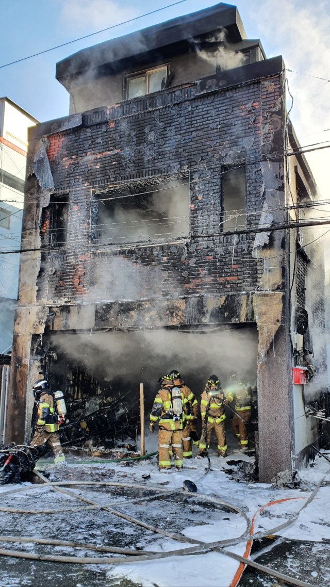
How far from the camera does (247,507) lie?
5.88 meters

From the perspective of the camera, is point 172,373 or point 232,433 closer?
point 172,373

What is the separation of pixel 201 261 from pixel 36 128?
6142mm

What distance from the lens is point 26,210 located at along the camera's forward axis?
1061 centimetres

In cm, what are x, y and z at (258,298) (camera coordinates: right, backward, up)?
(178, -773, -10)

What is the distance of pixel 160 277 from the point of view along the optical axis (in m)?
8.77

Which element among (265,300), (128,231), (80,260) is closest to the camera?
(265,300)

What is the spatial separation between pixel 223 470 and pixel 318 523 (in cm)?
292

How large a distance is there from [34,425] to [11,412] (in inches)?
62.1

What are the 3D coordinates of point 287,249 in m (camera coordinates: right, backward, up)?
(2.37, -7.84, 0.84)

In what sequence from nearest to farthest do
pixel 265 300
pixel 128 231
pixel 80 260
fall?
pixel 265 300 → pixel 80 260 → pixel 128 231

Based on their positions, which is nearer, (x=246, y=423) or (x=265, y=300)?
(x=265, y=300)

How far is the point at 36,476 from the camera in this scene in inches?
293

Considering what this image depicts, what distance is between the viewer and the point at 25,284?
402 inches

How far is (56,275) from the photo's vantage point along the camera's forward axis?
9922 millimetres

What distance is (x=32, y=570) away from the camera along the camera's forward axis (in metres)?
4.00

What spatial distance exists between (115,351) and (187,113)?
21.4ft

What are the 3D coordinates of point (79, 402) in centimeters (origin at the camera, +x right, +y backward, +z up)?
(-233, -1104, -295)

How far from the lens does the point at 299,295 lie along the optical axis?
9062 millimetres

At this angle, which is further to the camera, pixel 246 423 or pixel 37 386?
pixel 246 423

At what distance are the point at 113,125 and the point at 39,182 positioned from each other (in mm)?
2412

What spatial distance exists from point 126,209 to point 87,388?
16.9 ft

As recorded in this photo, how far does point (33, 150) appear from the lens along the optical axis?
35.4 ft
